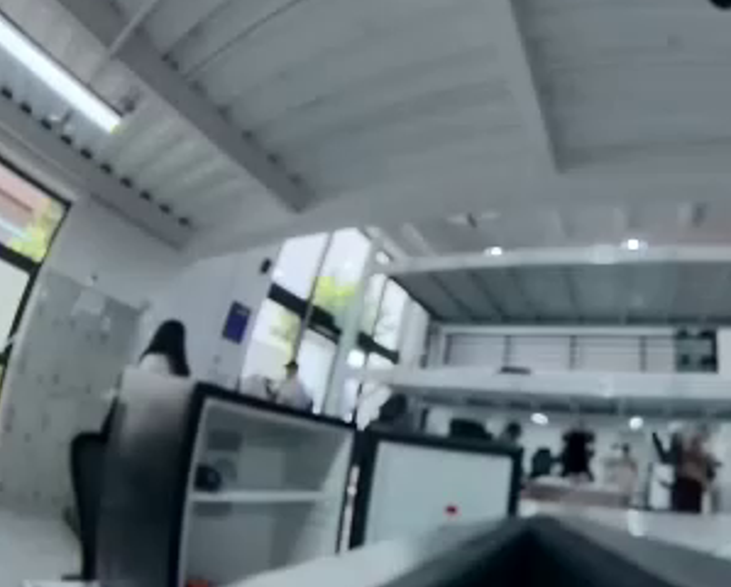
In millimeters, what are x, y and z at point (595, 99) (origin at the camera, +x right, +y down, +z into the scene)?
(1034, -1018, 1486)

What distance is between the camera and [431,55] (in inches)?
65.81

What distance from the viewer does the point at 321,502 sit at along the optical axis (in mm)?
825

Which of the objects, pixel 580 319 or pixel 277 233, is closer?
pixel 580 319

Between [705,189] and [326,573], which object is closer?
[326,573]

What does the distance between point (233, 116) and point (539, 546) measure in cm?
287.4

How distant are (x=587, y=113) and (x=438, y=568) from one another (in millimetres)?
2106

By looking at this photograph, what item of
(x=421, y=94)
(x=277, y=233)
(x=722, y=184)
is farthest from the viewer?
(x=277, y=233)

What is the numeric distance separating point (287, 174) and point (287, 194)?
147 mm

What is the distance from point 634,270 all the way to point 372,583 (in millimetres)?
1244

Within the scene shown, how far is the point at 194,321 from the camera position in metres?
4.374

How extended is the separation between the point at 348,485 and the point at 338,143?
7.138ft

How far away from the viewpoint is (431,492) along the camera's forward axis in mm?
793

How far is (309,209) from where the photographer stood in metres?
3.057

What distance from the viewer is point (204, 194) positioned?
140.07 inches

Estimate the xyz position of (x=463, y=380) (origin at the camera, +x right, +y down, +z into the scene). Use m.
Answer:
(0.279, 0.259, 1.059)

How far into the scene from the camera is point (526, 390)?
930 millimetres

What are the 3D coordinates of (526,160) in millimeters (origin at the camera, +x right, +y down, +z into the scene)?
(879, -809, 1968)

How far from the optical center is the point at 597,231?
325.7 centimetres

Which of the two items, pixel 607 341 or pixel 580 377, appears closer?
pixel 580 377

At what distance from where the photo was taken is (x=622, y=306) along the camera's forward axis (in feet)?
4.026

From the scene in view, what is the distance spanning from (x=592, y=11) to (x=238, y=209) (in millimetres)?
3237

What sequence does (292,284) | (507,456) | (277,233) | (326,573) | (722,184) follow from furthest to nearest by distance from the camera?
1. (292,284)
2. (277,233)
3. (722,184)
4. (507,456)
5. (326,573)
